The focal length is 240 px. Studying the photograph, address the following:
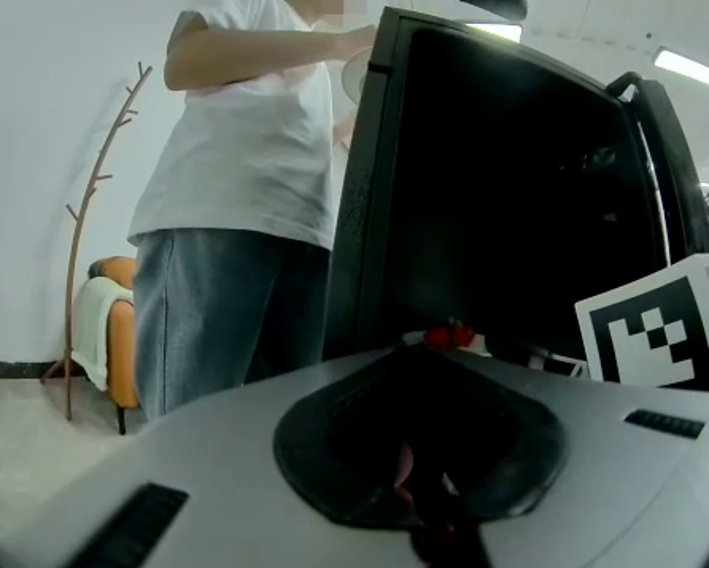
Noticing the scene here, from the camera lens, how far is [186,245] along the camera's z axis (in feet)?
0.81

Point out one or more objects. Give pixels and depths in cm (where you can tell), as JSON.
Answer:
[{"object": "white shirt", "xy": [247, 147], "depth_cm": 25.8}, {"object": "tall black cabinet", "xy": [507, 180]}]

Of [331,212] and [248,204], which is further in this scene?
[331,212]

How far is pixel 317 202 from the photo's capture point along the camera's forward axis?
0.35 meters

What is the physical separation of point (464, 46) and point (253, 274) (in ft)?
1.14

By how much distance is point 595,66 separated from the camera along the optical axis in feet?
2.83

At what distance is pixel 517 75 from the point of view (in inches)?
6.10

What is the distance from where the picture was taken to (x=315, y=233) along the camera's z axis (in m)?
0.35

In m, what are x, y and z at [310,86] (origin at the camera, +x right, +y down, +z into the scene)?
(-0.088, -0.313, 0.314)

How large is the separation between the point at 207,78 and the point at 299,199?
22.6 centimetres

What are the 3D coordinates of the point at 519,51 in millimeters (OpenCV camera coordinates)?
(165, -243, 137)

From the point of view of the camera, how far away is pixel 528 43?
3.334ft

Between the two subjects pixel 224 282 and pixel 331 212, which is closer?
pixel 224 282

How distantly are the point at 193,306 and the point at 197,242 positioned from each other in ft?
0.23

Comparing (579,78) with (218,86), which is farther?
(218,86)

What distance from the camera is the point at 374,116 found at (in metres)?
0.14

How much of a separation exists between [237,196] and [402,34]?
0.793ft

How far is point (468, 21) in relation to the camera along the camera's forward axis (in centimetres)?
86.7
